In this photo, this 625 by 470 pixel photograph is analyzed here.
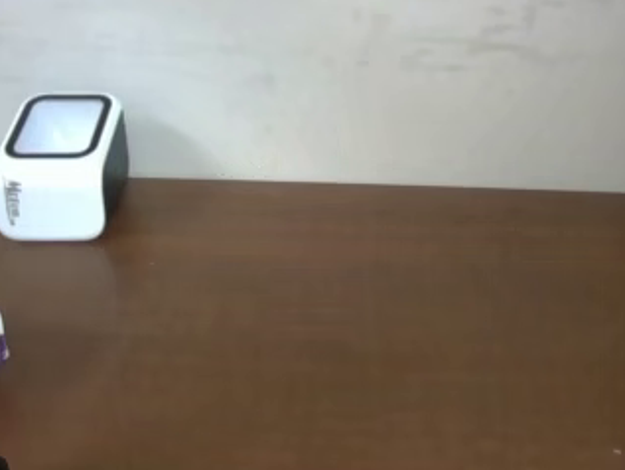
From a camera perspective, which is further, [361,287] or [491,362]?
[361,287]

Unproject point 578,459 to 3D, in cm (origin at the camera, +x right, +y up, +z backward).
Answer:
(13.6, -11.5, -31.8)

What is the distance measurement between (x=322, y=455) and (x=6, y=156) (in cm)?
36.0

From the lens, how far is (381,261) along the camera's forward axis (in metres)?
0.498

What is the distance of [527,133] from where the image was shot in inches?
23.35

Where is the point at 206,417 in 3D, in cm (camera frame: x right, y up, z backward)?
(-5.8, -10.0, -34.8)

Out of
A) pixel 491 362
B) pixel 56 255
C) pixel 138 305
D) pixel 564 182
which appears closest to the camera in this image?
pixel 491 362

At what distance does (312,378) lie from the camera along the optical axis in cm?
37.6

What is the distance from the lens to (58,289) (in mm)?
465

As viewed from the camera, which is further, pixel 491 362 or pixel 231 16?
pixel 231 16

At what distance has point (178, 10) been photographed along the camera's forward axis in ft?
1.865

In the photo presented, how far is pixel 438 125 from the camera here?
1.956 feet

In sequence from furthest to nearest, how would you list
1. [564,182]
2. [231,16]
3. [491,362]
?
[564,182]
[231,16]
[491,362]

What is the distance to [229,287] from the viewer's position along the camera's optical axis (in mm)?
466

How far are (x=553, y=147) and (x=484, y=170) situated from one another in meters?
0.067

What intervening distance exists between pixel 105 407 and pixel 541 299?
0.298 meters

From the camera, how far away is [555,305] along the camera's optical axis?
1.452 ft

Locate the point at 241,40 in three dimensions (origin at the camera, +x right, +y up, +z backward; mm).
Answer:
(-62, 172, -576)

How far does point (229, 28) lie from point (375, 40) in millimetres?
129

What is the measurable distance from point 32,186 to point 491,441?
0.385 m

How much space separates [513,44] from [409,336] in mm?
296

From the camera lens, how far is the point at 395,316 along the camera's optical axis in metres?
0.431

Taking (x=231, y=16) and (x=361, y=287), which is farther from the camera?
(x=231, y=16)
